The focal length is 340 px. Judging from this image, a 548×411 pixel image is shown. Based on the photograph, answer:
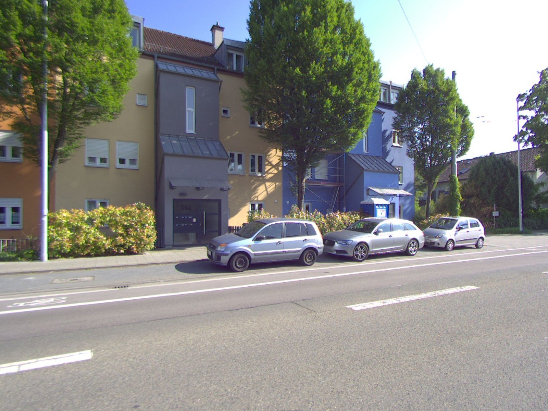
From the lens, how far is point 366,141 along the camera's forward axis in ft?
71.9

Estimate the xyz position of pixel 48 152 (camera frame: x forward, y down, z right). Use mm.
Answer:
(13269, -1928, -8488)

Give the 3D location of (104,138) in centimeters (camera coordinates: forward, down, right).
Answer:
(1631, -302, -792)

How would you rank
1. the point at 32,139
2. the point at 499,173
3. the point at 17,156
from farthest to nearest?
the point at 499,173, the point at 17,156, the point at 32,139

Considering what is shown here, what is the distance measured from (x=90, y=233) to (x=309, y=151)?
10409 millimetres

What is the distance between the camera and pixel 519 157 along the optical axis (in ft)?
139

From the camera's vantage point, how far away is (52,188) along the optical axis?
605 inches

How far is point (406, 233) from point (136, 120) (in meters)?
13.6

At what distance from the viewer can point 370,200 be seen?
17.9m

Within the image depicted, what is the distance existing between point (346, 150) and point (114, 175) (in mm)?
13227

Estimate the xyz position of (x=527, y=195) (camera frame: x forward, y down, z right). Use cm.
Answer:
(3182, -98, 2497)

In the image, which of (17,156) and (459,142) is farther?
(459,142)

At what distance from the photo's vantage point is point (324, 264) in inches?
431

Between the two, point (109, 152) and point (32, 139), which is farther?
point (109, 152)

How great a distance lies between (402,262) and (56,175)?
48.6 ft

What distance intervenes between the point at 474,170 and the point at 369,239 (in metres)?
23.2

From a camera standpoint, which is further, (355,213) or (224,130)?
(224,130)

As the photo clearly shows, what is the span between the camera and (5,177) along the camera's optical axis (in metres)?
14.7

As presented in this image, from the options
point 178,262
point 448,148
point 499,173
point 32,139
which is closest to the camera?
point 178,262

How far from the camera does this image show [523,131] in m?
30.6

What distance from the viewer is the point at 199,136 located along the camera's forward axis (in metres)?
17.2

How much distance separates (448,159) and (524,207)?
1316 cm

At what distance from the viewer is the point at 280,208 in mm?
20272
